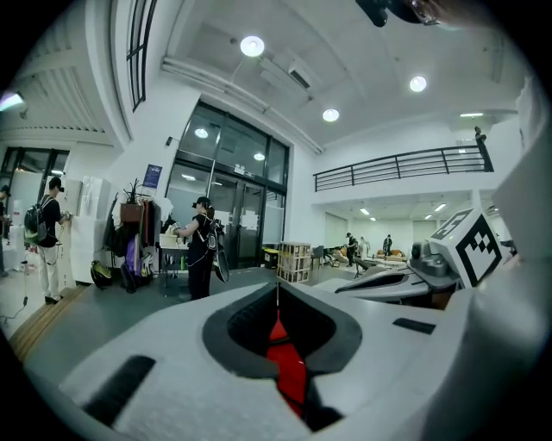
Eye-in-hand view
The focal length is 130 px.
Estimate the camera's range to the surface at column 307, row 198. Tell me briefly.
493 cm.
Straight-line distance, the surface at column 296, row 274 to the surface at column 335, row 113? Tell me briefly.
Around 488 cm.
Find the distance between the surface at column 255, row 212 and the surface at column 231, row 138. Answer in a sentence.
I'd say 231 cm.
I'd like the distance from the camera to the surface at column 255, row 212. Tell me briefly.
Maybe 379 cm.
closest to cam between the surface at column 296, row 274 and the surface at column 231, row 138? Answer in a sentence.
The closer one is the surface at column 296, row 274.
